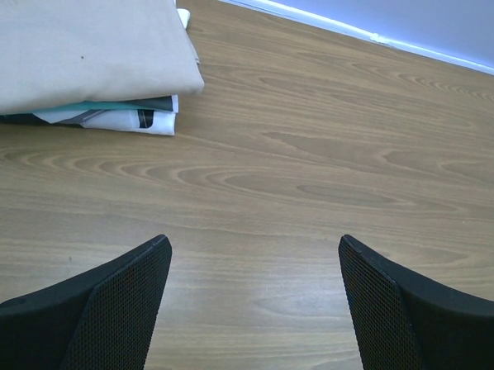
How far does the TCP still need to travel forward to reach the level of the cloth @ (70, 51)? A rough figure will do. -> approximately 22 cm
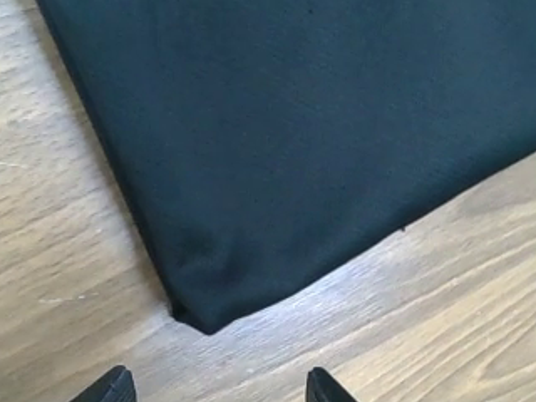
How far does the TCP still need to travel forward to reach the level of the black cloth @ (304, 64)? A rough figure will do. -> approximately 9 cm
